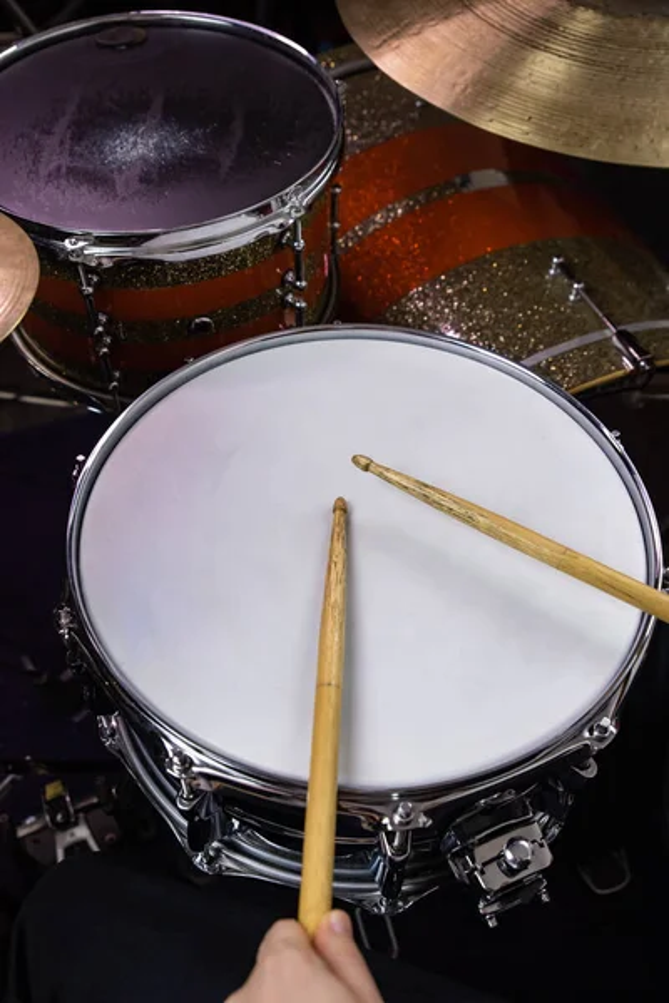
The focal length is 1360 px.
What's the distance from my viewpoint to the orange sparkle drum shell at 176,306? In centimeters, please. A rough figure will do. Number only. 113
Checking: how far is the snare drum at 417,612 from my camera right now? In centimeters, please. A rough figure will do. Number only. 88
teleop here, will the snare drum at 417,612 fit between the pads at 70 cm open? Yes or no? Yes
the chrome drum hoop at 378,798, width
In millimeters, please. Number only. 361
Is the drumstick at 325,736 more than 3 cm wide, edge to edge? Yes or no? No
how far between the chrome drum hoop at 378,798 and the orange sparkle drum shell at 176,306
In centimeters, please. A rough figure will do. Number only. 49
